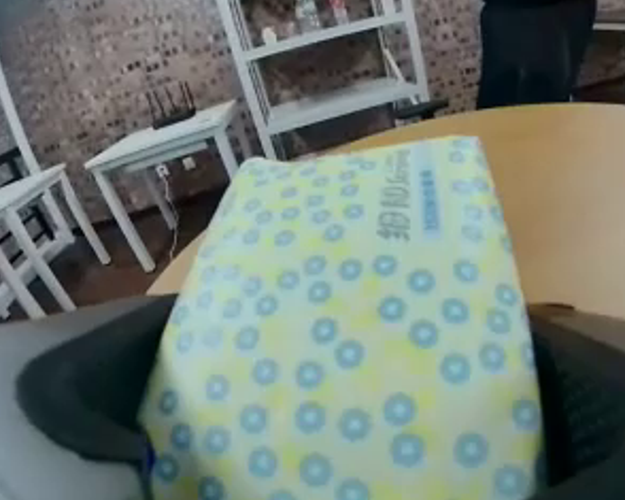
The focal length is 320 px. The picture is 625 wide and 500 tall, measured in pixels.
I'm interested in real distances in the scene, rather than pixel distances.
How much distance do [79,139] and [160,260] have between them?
1316 mm

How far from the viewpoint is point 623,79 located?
1815mm

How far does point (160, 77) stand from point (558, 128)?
7.541ft

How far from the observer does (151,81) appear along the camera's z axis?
6.251ft

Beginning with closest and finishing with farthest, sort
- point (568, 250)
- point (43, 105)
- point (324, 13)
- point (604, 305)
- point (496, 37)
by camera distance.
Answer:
point (604, 305) < point (568, 250) < point (496, 37) < point (324, 13) < point (43, 105)

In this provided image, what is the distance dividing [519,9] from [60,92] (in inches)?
115.59

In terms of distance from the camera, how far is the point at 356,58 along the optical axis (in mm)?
1850

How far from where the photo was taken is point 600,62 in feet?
5.880

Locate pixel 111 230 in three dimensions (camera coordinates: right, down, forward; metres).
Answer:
(-1.602, -0.077, 2.408)

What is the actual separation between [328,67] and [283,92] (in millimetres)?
356

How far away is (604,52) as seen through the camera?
1735 mm

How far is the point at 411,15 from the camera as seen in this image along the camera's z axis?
1.238 m

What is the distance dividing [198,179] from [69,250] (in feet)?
4.248

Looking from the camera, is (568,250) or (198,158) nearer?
(568,250)

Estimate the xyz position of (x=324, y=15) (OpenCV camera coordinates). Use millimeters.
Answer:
(56, -1473, 1674)

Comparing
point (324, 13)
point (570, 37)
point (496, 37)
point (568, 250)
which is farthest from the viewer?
point (324, 13)

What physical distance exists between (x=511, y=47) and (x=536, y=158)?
2.454ft

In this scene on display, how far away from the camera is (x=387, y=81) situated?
174.3cm

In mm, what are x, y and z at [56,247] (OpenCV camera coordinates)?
(-2108, 108, 2364)

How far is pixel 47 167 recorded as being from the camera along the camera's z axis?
2.278 m

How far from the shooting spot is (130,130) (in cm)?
210.9

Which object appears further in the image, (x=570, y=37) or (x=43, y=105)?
(x=43, y=105)
